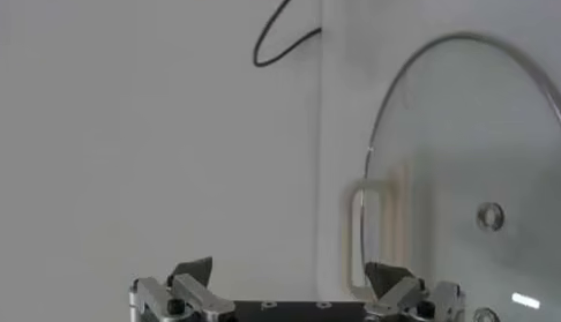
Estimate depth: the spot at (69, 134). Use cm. 63.2 centimeters
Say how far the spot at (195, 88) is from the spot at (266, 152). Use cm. 16.5 centimeters
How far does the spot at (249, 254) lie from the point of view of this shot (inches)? 26.3 inches
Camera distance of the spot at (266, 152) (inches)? 26.4 inches
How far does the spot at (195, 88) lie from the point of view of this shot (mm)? 659 millimeters
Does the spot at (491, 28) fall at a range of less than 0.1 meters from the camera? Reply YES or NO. NO
